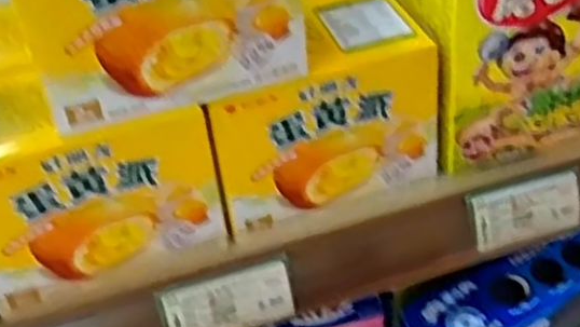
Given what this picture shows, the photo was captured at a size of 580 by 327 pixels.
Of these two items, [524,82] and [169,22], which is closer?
[169,22]

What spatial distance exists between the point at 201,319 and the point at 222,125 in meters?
0.096

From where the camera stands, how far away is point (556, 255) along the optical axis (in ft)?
1.829

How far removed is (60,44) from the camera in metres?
0.306

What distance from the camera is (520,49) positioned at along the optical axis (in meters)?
0.374

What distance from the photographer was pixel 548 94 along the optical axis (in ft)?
1.299

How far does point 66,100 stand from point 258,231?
0.118 meters

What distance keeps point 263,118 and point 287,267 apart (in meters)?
0.078

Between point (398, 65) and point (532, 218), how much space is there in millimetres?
116

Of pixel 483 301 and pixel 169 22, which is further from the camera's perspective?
pixel 483 301

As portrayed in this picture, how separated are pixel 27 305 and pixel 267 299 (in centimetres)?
10.8

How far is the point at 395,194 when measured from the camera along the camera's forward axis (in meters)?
0.401

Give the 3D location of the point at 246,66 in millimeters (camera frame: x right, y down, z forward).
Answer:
(-18, -40, 336)

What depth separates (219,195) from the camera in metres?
0.376

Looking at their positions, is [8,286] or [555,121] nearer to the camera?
[8,286]

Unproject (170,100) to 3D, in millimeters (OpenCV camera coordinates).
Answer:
(-49, -26, 337)

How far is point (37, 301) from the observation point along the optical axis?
0.376m

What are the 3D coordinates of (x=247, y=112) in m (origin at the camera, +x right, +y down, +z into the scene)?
(-0.018, -0.022, 0.353)

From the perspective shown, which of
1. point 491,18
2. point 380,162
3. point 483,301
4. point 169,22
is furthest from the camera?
point 483,301

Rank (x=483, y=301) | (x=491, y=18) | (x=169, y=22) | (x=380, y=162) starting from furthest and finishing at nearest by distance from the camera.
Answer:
1. (x=483, y=301)
2. (x=380, y=162)
3. (x=491, y=18)
4. (x=169, y=22)

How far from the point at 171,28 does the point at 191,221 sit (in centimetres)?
9.9

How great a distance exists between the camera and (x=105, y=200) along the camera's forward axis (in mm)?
355

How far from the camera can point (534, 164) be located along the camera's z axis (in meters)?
0.416
